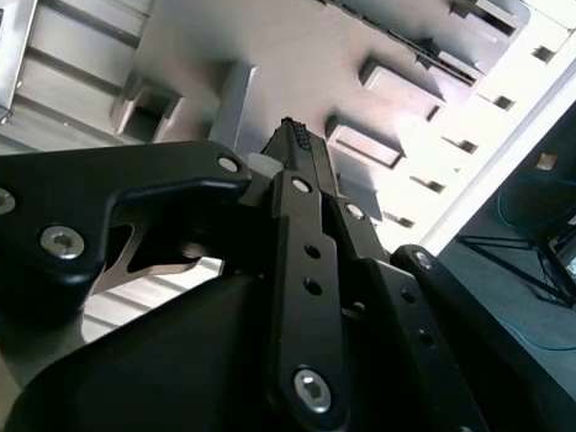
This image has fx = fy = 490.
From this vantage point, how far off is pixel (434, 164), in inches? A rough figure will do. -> about 15 in
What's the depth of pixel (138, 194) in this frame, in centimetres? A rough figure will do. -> about 9 cm
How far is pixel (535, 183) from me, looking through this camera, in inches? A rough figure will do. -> about 50 in
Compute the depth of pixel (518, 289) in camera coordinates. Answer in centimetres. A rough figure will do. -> about 160 cm
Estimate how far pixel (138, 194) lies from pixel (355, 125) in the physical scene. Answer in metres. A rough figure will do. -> about 0.27 m
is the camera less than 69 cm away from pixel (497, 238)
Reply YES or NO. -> NO
